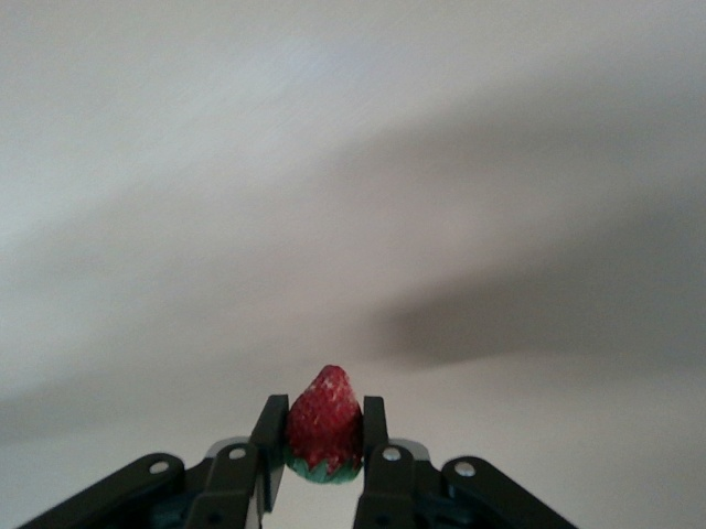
depth at the point at <564, 213>: 18 cm
the point at <659, 186> distance from viewpoint: 17 cm
nearest pick (the point at <590, 442>, the point at <404, 511>): the point at <404, 511>
camera range to the point at <462, 433>: 23 cm
the point at <98, 511> distance to camera: 9 cm
